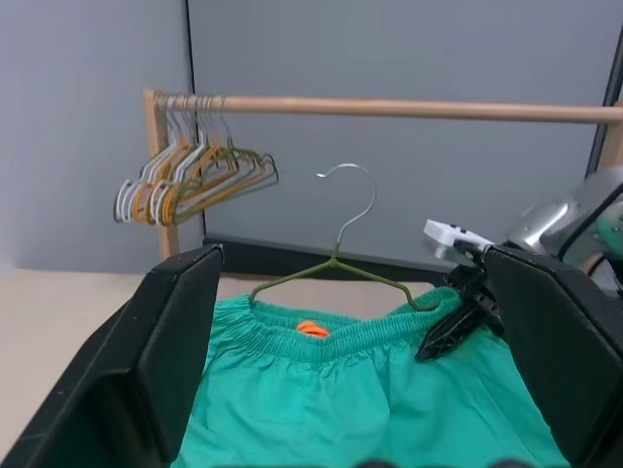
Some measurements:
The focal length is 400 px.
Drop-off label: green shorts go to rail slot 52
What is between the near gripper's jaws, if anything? Nothing gripped; green shorts lie beyond
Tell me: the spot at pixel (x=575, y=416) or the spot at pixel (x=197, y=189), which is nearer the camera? The spot at pixel (x=575, y=416)
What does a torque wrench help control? How tightly a bolt is turned
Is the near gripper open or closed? The near gripper is open, with its two dark jaws wide apart.
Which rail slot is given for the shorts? The shorts go to rail slot 52.
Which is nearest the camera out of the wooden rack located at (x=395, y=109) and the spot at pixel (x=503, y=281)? The spot at pixel (x=503, y=281)
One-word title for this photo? Laundry
